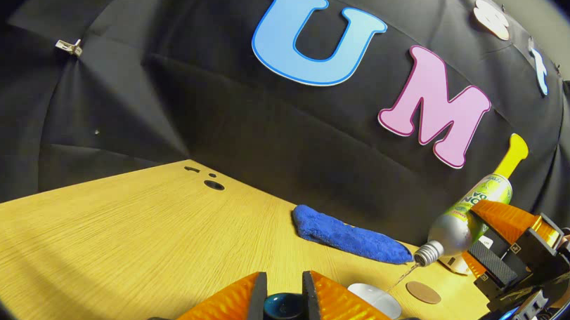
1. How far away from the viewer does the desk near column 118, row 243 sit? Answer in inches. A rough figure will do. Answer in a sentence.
The desk near column 118, row 243 has a depth from the camera of 7 in.
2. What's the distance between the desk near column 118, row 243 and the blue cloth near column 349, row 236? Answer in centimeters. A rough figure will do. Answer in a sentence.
A string stretched from the desk near column 118, row 243 to the blue cloth near column 349, row 236 would measure 44 cm.
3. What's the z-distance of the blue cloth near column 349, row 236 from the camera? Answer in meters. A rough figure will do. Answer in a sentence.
Along the camera's viewing axis, the blue cloth near column 349, row 236 is 0.46 m out.
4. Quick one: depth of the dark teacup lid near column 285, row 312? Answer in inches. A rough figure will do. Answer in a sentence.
The depth of the dark teacup lid near column 285, row 312 is 4 in.
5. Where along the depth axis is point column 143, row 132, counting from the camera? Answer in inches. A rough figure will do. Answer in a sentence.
The distance between the lens and point column 143, row 132 is 22 in.
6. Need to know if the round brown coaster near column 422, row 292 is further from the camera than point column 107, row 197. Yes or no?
Yes.
